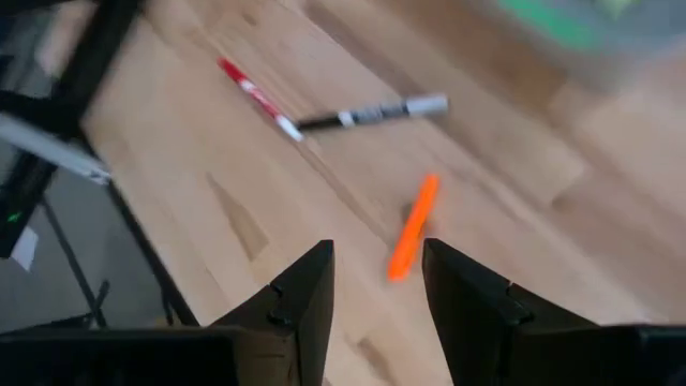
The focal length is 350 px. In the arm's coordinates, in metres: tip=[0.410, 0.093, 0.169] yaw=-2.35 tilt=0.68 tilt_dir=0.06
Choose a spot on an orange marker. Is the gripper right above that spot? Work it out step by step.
Orange marker: pixel (408, 242)
Where the gripper would land: (481, 234)
Error right in the image ≈ -0.052 m
Error up in the image ≈ -0.007 m
Image right, in the arm's axes = (cos(yaw), sin(yaw)) = (cos(-2.35), sin(-2.35)) = (-0.703, -0.711)
Image up, in the arm's axes = (-sin(yaw), cos(yaw)) = (0.711, -0.703)
Move = error right · image right + error up · image up = -0.052 · (-0.703, -0.711) + (-0.007) · (0.711, -0.703) = (0.032, 0.042) m
Target = tip + move = (0.410, 0.093) + (0.032, 0.042) = (0.442, 0.135) m
Length of the move = √(0.032² + 0.042²) = 0.053 m
Lined up (within 0.02 m)? 0.053 ≥ 0.02, so no
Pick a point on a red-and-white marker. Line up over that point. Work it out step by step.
Red-and-white marker: pixel (234, 73)
Where the gripper would land: (481, 234)
Error right in the image ≈ -0.233 m
Error up in the image ≈ 0.159 m
Image right, in the arm's axes = (cos(yaw), sin(yaw)) = (cos(-2.35), sin(-2.35)) = (-0.703, -0.711)
Image up, in the arm's axes = (-sin(yaw), cos(yaw)) = (0.711, -0.703)
Move = error right · image right + error up · image up = -0.233 · (-0.703, -0.711) + 0.159 · (0.711, -0.703) = (0.277, 0.054) m
Target = tip + move = (0.410, 0.093) + (0.277, 0.054) = (0.687, 0.147) m
Length of the move = √(0.277² + 0.054²) = 0.282 m
Lined up before the move (within 0.02 m)? 0.282 ≥ 0.02, so no
